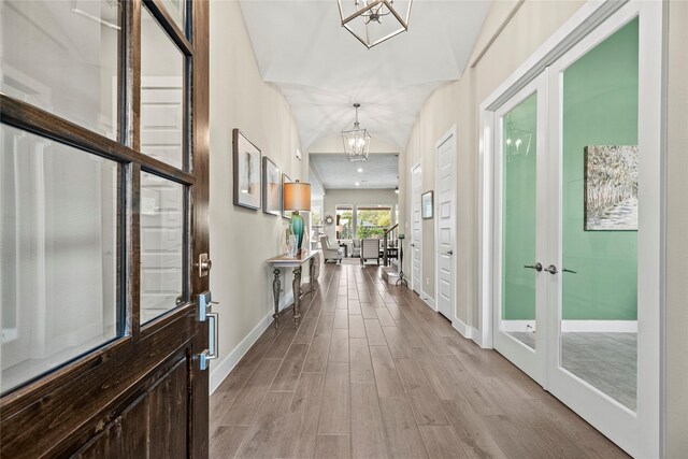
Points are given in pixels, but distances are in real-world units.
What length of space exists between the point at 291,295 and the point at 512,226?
130 inches

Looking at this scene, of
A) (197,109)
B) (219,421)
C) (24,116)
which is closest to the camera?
(24,116)

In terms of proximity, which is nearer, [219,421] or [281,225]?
[219,421]

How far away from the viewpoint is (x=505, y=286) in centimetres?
279

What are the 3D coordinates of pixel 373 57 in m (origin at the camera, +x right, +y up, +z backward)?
(0.33, 1.91, -3.61)

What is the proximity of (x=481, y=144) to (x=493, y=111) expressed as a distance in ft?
1.02

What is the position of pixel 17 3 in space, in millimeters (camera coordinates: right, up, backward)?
(-524, 363, -522)

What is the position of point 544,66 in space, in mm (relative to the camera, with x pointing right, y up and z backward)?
(1364, 1112, -2211)

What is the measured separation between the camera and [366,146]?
255 inches

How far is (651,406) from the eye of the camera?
1.39 meters

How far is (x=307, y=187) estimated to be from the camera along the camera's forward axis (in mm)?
4305

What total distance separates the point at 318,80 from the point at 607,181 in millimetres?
3075

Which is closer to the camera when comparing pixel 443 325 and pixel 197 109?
pixel 197 109

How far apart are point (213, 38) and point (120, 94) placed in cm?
192

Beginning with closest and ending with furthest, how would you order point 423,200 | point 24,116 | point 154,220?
point 24,116 < point 154,220 < point 423,200

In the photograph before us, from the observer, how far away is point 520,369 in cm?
249

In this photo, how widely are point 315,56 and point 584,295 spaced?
128 inches

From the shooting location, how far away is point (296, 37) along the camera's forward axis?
3283 mm

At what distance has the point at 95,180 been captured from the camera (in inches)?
25.2

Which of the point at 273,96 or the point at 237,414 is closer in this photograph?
the point at 237,414

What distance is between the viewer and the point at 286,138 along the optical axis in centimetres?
496

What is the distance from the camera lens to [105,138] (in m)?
0.62

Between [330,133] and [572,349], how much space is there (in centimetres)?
543
